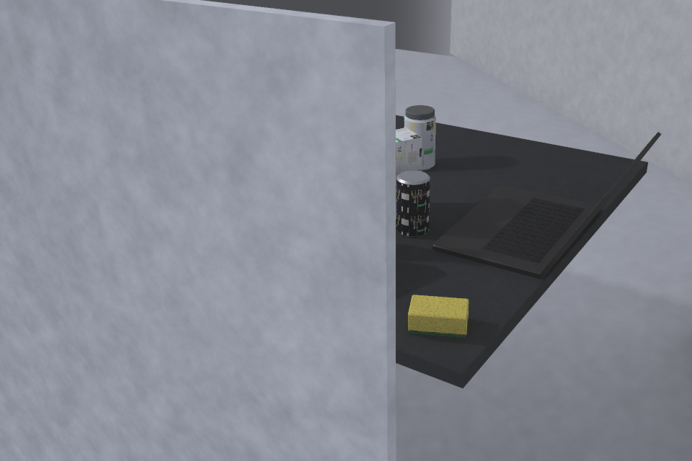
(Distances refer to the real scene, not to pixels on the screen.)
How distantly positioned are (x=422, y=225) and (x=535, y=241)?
0.725 feet

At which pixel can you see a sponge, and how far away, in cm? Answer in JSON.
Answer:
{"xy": [438, 316], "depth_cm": 122.2}

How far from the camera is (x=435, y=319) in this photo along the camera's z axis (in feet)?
4.016

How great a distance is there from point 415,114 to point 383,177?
1.019 metres

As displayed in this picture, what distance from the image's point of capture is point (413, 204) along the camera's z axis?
1.506 meters

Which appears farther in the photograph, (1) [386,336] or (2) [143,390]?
(2) [143,390]

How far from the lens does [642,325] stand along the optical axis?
9.335ft

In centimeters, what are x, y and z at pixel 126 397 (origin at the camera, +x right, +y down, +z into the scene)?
(-37.0, 28.1, 129.8)

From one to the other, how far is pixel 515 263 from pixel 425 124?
1.639 ft

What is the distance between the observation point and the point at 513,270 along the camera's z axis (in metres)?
1.410

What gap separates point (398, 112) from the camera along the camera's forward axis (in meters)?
5.115

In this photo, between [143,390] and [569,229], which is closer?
[143,390]

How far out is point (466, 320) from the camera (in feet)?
3.986

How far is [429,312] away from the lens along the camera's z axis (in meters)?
1.232

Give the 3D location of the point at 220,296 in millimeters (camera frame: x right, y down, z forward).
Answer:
(-169, 89, 1036)

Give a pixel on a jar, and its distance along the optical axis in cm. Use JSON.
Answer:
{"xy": [425, 128], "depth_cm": 179.4}

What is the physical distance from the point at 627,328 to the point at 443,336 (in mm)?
1828

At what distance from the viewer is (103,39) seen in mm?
965

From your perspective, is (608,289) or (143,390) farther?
(608,289)
